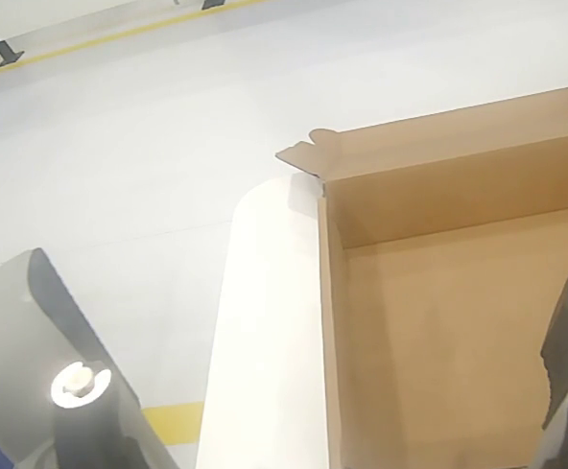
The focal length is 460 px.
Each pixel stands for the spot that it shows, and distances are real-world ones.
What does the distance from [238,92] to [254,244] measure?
1.909m

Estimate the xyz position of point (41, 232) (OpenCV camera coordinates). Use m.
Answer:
(-0.962, -0.006, 1.938)

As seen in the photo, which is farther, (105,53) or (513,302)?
(105,53)

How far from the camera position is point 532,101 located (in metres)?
0.484

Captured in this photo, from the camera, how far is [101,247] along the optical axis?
1.767 meters

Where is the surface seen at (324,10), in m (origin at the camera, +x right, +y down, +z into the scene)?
(0.227, -1.246, 2.576)

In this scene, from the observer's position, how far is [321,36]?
2.363m

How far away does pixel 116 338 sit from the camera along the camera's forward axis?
145.5cm

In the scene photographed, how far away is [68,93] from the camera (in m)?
2.762

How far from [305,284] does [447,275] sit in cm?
12.4

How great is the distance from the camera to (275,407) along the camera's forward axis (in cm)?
33.9

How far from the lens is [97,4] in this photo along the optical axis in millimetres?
3245

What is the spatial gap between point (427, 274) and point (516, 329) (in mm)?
84

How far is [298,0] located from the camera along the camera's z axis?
9.038 ft

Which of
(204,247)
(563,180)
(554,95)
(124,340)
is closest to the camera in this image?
(563,180)

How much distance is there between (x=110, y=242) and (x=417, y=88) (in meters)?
1.335

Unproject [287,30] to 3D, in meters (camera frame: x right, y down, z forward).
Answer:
(0.020, -1.102, 2.528)

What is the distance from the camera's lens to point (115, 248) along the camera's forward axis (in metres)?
1.737

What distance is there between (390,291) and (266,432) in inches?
5.76

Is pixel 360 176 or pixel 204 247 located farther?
pixel 204 247

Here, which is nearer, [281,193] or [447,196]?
[447,196]

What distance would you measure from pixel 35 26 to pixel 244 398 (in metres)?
3.815

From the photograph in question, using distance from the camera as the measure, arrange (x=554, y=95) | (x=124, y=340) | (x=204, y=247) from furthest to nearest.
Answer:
(x=204, y=247)
(x=124, y=340)
(x=554, y=95)
